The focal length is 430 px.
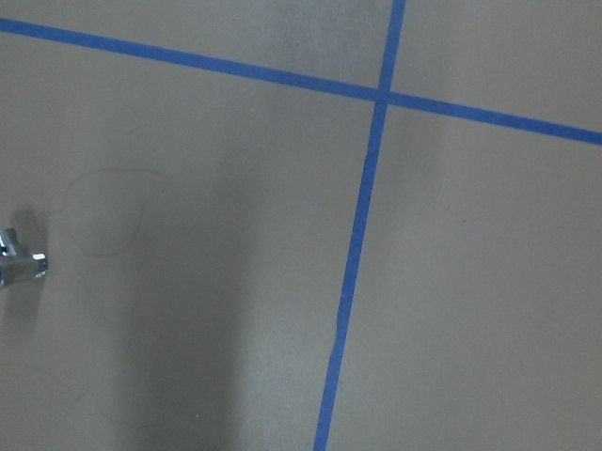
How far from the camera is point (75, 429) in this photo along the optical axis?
0.340m

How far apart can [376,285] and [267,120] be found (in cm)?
15.6

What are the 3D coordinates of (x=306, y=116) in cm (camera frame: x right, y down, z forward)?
(0.4, -8.5, 34.1)

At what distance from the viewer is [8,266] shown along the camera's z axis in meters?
0.296

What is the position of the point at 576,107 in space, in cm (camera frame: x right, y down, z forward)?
(22.1, -9.4, 34.8)

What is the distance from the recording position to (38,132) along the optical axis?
33.5 centimetres

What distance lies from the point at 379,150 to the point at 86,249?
0.242 m

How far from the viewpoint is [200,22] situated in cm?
33.7

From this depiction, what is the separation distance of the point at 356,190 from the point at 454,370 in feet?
0.543

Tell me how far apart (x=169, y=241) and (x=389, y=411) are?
0.222 meters

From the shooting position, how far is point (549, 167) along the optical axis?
348mm

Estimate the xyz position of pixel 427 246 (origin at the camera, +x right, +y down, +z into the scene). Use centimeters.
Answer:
(10.1, 1.8, 34.6)

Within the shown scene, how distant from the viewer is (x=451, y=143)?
1.132ft

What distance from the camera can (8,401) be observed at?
33.8 cm

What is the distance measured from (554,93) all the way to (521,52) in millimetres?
42

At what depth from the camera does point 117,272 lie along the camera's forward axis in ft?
1.111

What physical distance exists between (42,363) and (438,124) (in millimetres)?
364

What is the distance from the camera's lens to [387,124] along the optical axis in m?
0.343
